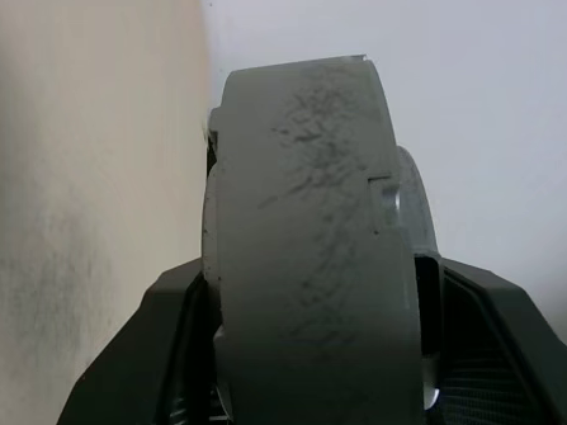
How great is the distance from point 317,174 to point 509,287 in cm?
3.4

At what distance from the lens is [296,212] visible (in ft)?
0.253

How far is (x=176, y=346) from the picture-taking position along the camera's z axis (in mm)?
68

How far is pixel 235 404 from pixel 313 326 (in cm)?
1.8

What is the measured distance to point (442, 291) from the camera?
0.081 meters

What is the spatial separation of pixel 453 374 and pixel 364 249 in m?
0.028

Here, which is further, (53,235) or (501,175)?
(501,175)

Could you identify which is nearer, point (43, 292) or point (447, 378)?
point (447, 378)

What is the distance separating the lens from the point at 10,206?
0.188 meters

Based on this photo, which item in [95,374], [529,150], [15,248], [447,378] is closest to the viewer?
[95,374]

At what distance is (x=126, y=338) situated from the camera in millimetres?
69

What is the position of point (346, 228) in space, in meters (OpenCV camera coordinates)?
(0.009, 0.002, 0.075)

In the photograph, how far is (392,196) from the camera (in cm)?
7.7

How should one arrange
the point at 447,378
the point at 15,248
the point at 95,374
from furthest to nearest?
1. the point at 15,248
2. the point at 447,378
3. the point at 95,374

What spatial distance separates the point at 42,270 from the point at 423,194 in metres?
0.174

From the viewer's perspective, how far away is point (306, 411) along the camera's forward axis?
7.4 centimetres

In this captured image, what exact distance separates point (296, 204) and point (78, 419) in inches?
1.66

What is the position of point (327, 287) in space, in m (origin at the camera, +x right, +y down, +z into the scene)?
(0.006, 0.011, 0.070)

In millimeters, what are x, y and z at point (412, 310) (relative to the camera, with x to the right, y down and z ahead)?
(18, 14, 70)

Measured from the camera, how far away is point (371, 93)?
93 millimetres

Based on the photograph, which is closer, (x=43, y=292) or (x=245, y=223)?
(x=245, y=223)

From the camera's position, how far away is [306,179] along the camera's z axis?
8.1 cm
